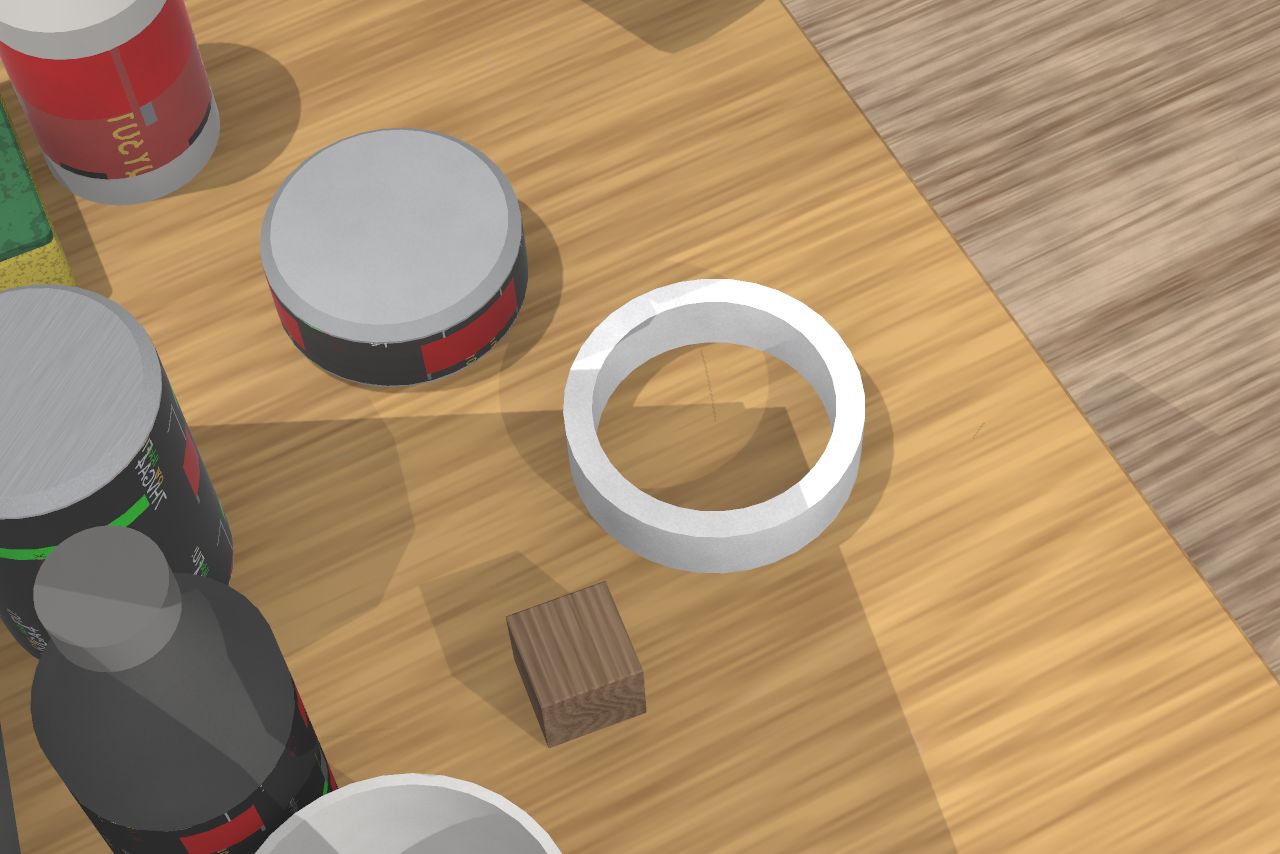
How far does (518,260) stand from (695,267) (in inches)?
2.56

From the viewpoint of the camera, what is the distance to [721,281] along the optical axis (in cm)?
70.5

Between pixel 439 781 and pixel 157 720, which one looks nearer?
pixel 157 720

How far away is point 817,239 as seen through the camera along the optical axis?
29.20 inches

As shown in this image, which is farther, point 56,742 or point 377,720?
point 377,720

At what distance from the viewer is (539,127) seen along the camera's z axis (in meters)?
0.77

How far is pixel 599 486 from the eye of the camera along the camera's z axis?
669 millimetres

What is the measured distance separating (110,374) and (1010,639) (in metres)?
0.28

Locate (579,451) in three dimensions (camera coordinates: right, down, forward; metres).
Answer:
(-0.019, 0.008, 0.675)

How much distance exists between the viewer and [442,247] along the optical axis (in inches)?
27.66

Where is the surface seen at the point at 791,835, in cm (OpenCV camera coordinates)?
(4.4, 11.8, 63.6)

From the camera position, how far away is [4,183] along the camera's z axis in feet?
2.35

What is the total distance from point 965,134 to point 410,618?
1240 mm

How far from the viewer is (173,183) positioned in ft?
2.49

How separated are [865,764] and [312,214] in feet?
0.82

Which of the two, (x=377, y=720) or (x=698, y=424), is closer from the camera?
(x=377, y=720)

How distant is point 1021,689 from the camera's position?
0.66 metres

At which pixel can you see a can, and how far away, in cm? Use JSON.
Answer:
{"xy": [92, 446], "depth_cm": 58.2}
